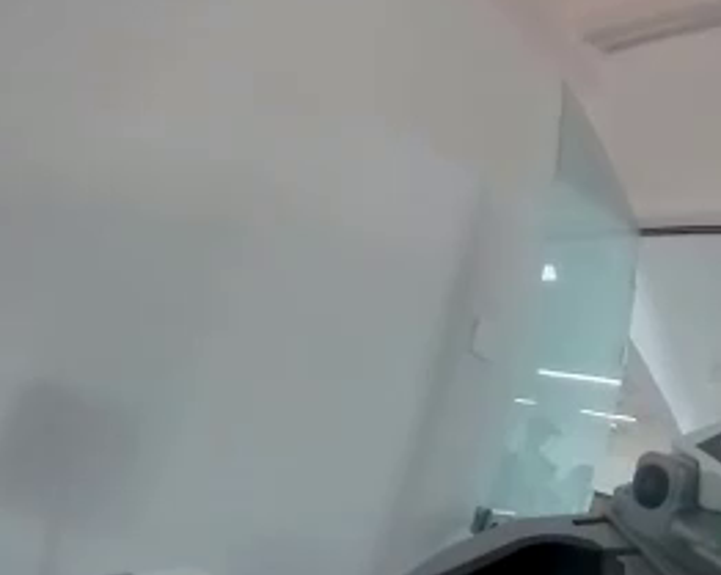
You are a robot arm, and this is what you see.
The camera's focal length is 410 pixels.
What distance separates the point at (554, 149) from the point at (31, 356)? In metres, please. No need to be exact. 1.41 metres
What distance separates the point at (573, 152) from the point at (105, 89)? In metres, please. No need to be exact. 1.30 metres
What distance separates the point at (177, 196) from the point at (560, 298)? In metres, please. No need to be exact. 1.10 metres
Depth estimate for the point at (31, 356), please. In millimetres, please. 461 millimetres
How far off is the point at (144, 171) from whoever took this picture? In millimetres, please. 593 millimetres
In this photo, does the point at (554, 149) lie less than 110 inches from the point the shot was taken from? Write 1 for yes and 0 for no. 1
